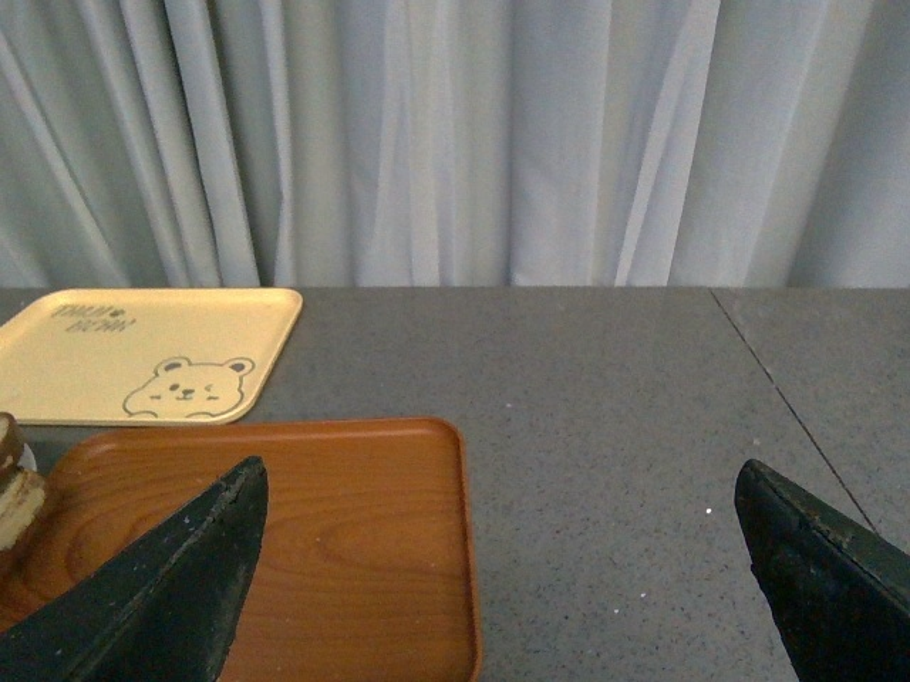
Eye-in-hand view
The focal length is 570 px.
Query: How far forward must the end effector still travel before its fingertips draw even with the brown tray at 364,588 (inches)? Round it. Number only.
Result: 6
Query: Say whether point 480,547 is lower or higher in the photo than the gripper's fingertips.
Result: lower
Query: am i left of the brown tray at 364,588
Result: no
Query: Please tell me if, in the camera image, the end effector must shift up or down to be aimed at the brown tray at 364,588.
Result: down
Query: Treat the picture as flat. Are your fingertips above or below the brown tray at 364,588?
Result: above
